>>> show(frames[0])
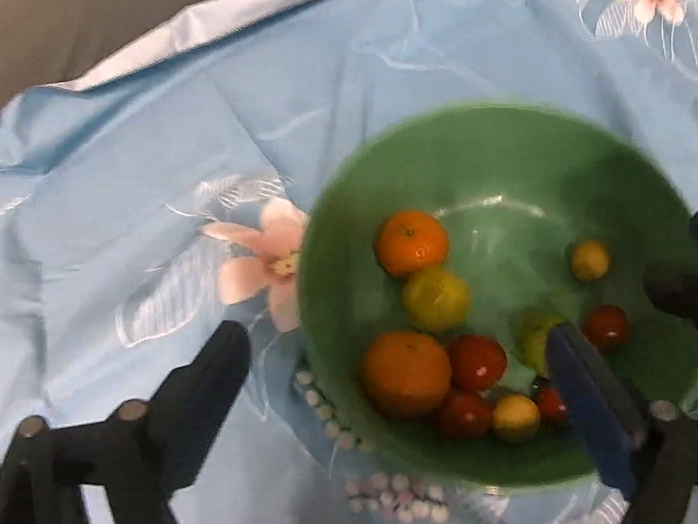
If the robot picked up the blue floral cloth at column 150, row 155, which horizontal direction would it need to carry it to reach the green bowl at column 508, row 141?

right

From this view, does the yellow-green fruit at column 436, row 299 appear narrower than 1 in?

no

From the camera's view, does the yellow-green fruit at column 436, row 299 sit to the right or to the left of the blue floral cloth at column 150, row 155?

right

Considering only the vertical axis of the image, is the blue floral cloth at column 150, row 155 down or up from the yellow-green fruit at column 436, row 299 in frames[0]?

up

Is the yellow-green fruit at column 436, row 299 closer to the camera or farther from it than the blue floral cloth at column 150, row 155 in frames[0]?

closer

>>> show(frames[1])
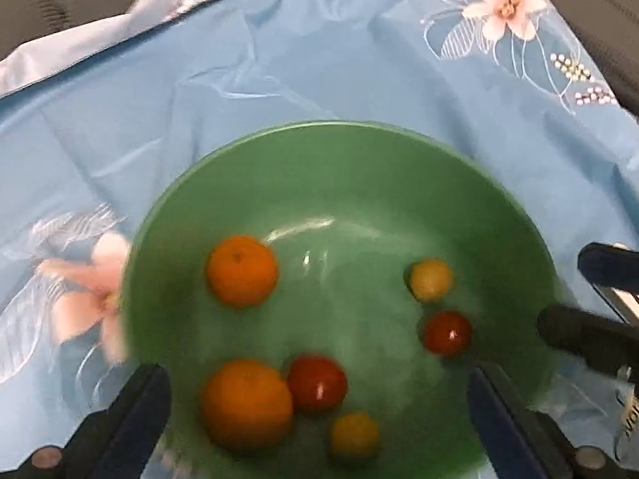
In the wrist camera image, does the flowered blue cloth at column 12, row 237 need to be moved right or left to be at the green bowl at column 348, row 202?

right

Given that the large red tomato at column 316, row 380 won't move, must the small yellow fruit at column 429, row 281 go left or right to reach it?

left

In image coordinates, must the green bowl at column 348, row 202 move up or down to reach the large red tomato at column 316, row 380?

down

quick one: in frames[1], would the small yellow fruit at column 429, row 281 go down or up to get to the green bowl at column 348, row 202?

up

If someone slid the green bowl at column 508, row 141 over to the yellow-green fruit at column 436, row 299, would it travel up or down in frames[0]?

down

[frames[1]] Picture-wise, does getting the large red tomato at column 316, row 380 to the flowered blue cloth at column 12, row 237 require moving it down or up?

up

